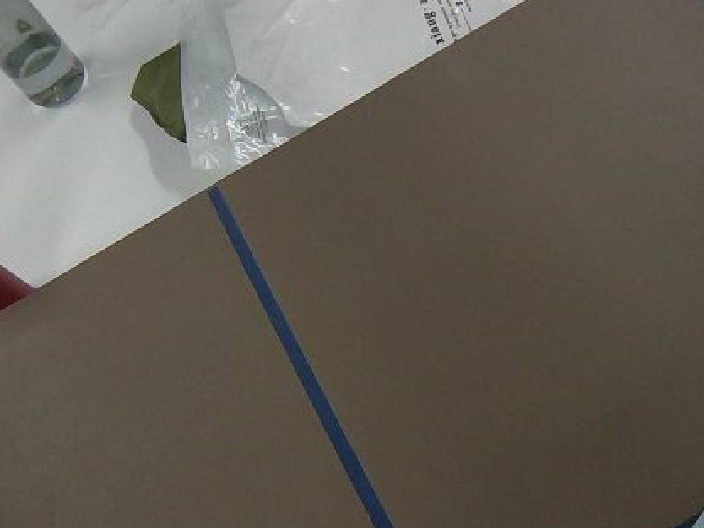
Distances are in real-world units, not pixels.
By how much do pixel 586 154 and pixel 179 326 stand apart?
0.317 m

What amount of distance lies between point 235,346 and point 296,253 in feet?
0.266

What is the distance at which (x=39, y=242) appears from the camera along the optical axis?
2.632 feet

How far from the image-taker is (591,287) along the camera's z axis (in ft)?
1.641

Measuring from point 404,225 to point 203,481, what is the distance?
0.223 m

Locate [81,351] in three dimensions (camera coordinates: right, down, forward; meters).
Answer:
(-0.199, 0.065, 0.592)

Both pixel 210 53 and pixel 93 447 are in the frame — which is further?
pixel 210 53

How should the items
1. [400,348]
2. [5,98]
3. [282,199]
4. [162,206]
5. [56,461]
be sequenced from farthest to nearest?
[5,98]
[162,206]
[282,199]
[56,461]
[400,348]

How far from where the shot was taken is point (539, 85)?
0.593 metres

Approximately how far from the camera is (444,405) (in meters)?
0.490

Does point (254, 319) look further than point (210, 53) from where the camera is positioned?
No

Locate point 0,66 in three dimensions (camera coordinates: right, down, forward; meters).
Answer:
(-0.365, -0.205, 0.861)

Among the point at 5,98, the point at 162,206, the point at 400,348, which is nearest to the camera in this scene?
the point at 400,348

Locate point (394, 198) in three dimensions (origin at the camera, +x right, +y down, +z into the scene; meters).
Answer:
(0.031, -0.048, 0.580)

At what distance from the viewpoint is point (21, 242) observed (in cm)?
80.9

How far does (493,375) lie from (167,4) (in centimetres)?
64.0

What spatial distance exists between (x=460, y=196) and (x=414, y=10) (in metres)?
0.320

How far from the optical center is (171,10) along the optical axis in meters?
0.919

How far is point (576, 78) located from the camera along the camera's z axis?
1.924ft

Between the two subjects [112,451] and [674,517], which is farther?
[112,451]

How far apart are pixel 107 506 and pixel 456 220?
12.04 inches

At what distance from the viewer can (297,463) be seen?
500 mm

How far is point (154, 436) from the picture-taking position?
0.539 metres
